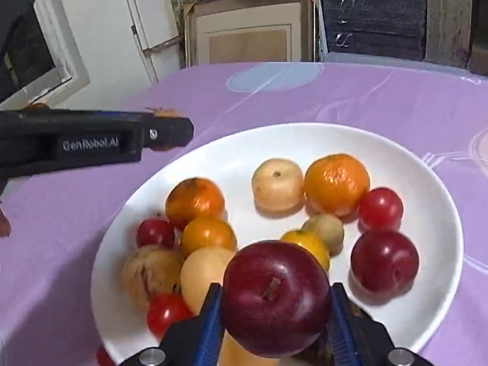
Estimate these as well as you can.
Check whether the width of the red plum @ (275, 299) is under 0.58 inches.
no

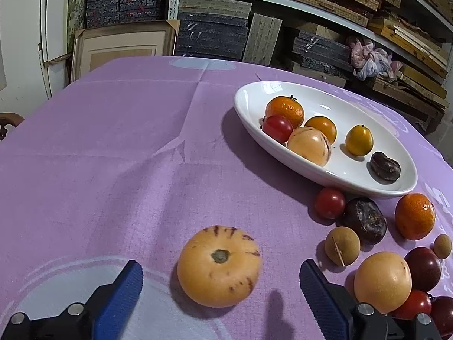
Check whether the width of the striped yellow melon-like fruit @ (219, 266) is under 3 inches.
yes

